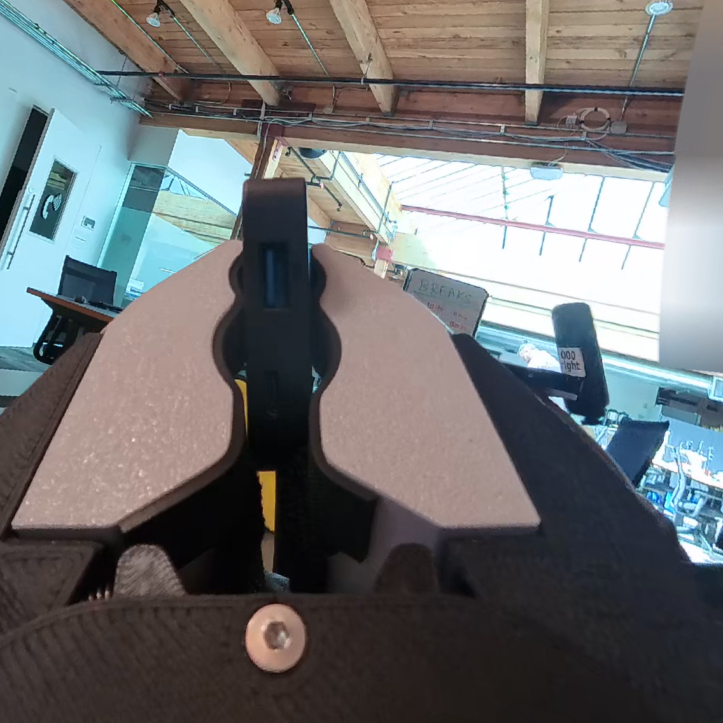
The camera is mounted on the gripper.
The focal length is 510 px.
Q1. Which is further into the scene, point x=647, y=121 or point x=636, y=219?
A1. Point x=636, y=219

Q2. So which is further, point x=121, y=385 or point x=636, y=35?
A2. Point x=636, y=35

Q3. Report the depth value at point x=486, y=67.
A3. 401 cm

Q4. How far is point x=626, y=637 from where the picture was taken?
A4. 6 cm

